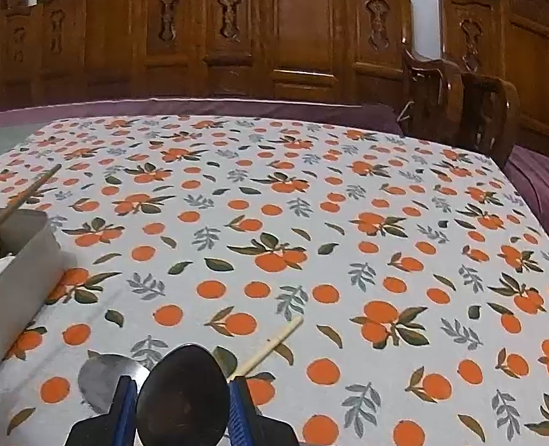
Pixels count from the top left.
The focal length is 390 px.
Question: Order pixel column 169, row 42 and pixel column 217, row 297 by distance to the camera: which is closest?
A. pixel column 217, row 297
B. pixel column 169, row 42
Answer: A.

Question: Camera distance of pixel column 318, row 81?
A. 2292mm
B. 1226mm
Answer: B.

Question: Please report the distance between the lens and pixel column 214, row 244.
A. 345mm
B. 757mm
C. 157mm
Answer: A.

